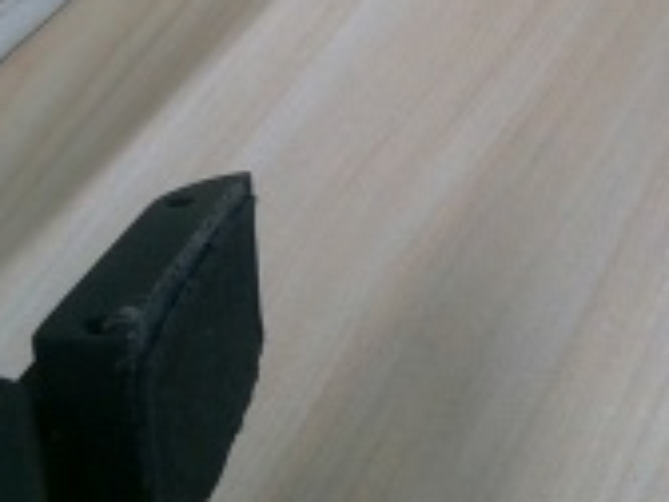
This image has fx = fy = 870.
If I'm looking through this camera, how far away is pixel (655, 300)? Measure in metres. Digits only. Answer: 0.187
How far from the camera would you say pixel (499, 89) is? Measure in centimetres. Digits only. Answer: 20.4
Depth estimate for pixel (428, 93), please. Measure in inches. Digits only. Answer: 8.0
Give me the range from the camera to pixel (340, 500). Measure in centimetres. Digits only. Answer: 17.1
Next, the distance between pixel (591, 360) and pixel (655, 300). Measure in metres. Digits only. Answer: 0.021
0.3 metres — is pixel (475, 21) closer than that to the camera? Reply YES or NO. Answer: YES
